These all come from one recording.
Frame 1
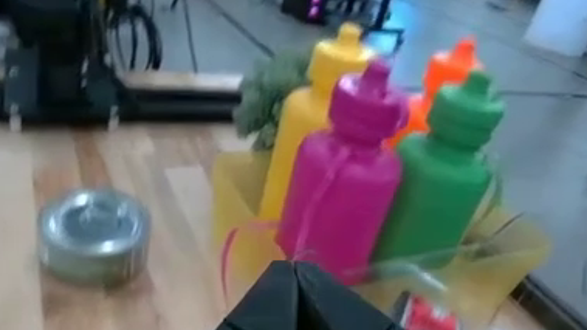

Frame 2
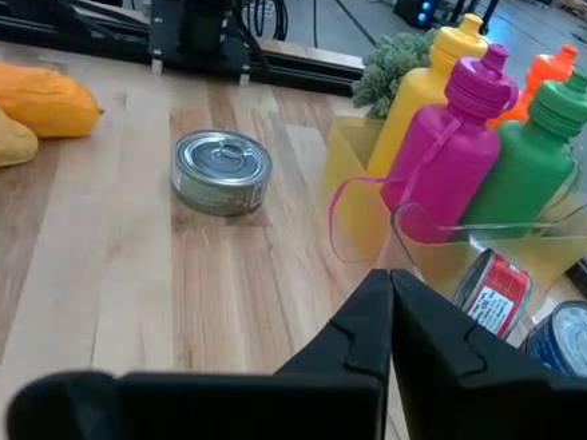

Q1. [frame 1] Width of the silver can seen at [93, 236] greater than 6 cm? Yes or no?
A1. Yes.

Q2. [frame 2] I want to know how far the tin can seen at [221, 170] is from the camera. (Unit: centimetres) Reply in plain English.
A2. 37.0 cm from the camera.

